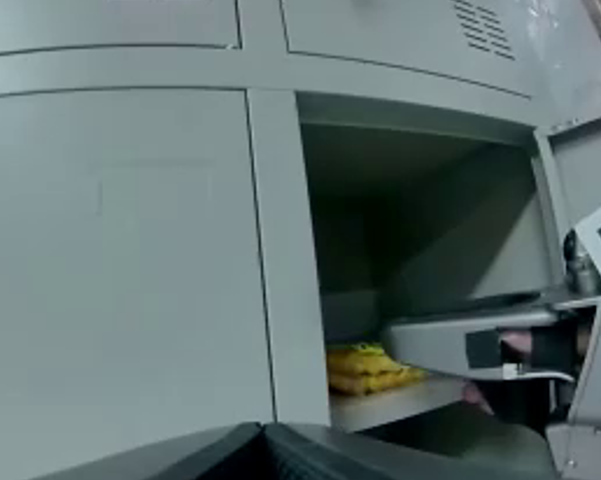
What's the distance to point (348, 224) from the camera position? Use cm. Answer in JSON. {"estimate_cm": 64.9}
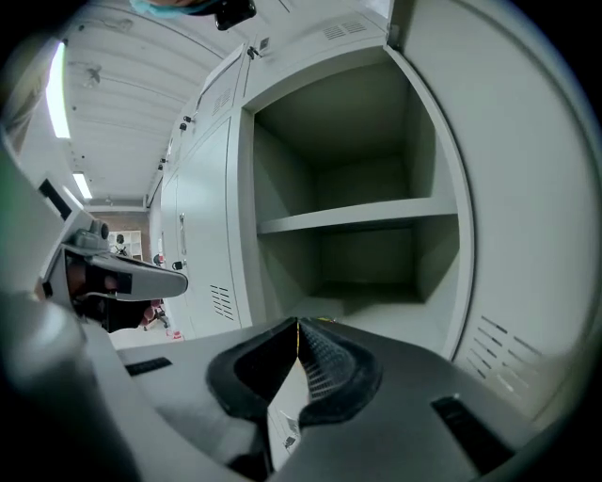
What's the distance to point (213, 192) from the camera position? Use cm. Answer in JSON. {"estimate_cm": 21.7}
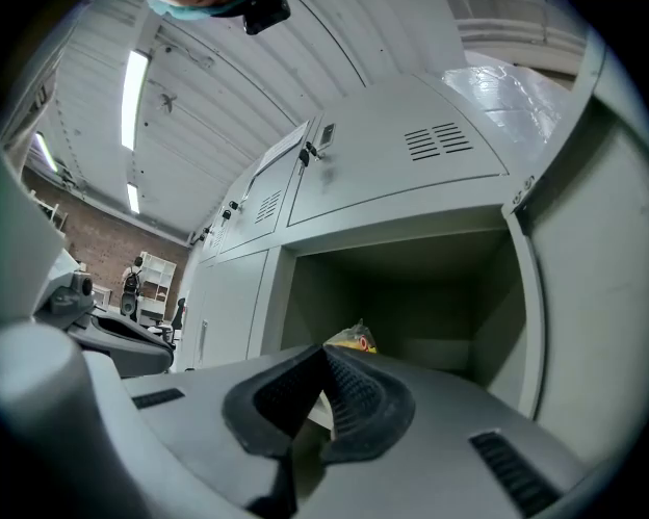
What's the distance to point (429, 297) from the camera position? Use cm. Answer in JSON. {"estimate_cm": 39.5}
